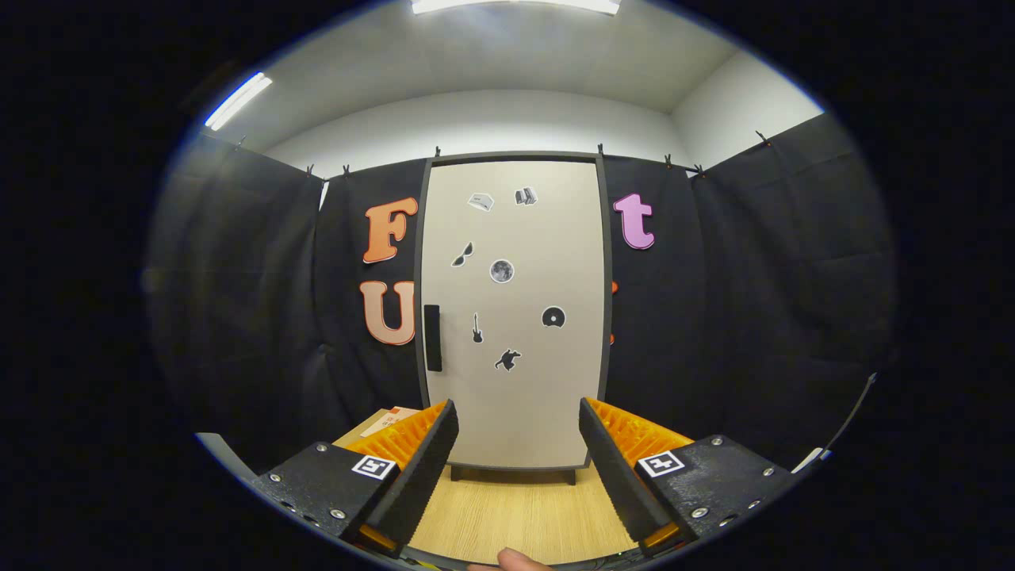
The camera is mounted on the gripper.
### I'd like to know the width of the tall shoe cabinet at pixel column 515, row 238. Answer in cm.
Best guess: 34.6cm.

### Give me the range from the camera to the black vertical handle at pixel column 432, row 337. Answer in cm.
45.5cm from the camera.

